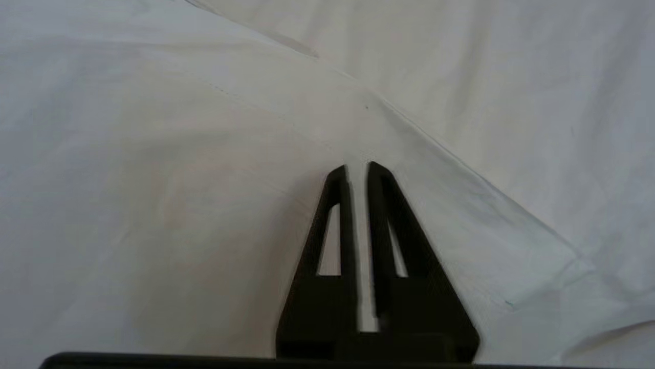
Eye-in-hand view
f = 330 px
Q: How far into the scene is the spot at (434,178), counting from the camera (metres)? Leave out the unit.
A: 0.189
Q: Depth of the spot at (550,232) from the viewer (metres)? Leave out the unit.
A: 0.186
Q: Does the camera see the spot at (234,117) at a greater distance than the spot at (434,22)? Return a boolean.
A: False
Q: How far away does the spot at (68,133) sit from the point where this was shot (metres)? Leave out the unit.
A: 0.196
